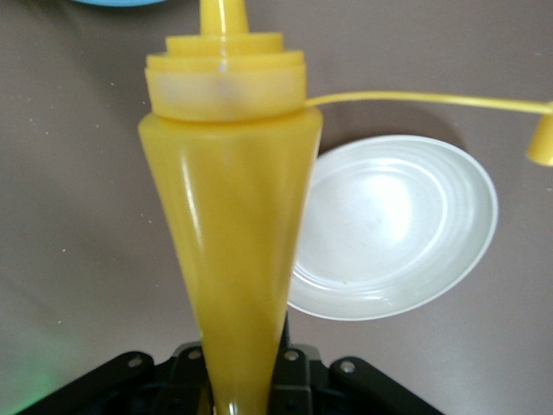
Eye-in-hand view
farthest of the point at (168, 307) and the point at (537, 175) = point at (168, 307)
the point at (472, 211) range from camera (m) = 0.275
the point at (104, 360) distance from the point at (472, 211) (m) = 0.436
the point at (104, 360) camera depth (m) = 0.406
